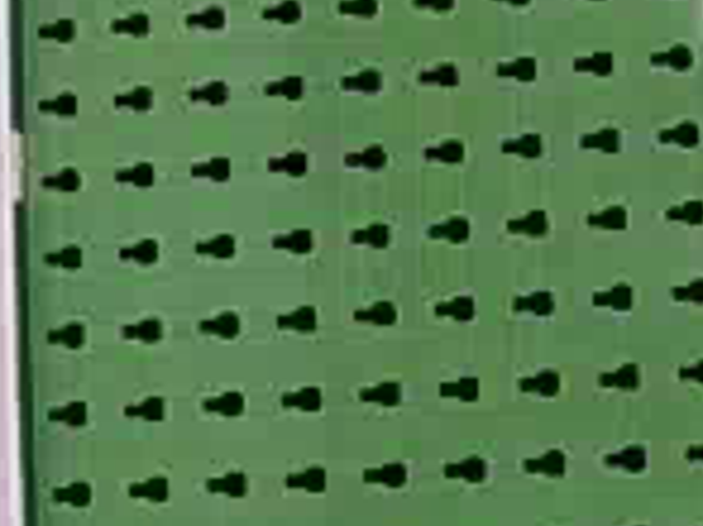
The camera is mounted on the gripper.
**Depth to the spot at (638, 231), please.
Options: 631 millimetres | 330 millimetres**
631 millimetres

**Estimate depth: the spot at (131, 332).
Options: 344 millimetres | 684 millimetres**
684 millimetres

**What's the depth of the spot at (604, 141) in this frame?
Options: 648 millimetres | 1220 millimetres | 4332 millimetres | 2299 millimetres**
648 millimetres

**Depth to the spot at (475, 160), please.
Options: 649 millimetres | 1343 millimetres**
649 millimetres

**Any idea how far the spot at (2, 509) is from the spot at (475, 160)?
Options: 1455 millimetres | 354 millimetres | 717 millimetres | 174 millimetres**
354 millimetres

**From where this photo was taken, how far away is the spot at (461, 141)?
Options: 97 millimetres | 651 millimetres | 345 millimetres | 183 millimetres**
651 millimetres

